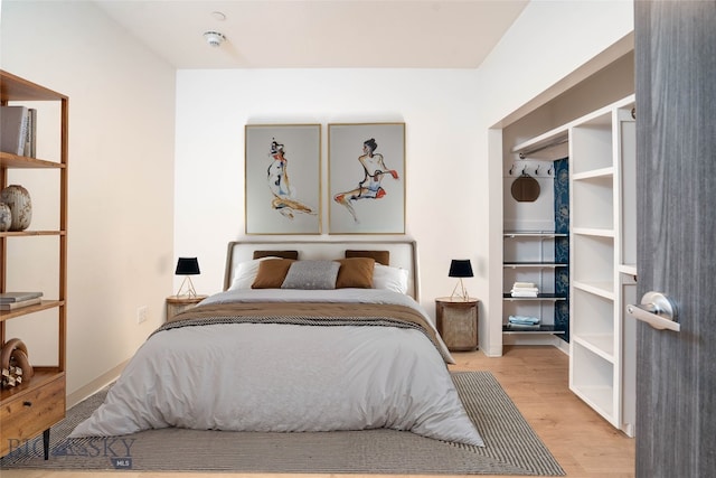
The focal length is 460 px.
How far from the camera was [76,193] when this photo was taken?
3176mm

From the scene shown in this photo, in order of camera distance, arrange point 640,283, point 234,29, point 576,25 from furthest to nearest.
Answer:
1. point 234,29
2. point 576,25
3. point 640,283

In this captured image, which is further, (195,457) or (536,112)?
(536,112)

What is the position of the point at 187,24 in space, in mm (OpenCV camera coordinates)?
(-1359, -1712, 3658)

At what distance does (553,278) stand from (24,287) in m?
4.34

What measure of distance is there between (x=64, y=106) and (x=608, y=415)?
3.46m

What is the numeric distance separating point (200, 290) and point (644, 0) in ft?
14.7

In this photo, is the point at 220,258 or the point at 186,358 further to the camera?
the point at 220,258

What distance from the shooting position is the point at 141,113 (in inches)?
160

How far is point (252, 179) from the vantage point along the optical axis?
470 cm

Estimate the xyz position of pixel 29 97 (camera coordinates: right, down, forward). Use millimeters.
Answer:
(-1681, -721, 2350)

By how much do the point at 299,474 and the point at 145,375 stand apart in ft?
3.41

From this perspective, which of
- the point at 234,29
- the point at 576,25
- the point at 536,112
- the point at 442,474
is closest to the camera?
the point at 442,474

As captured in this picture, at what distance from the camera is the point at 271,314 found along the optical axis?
9.85 ft

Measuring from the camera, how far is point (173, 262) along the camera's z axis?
4711 mm

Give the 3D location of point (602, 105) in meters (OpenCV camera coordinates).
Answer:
(1.98, -1.08, 3.71)

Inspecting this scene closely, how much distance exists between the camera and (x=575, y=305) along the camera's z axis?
3.12 meters

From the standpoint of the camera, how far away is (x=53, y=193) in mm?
2898

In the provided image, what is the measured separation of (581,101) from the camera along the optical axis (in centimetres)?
407

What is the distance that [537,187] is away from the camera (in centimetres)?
460

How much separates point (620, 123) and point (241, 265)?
3.27 m

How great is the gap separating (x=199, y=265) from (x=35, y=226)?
2.01 metres

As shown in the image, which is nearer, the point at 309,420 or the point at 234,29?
the point at 309,420
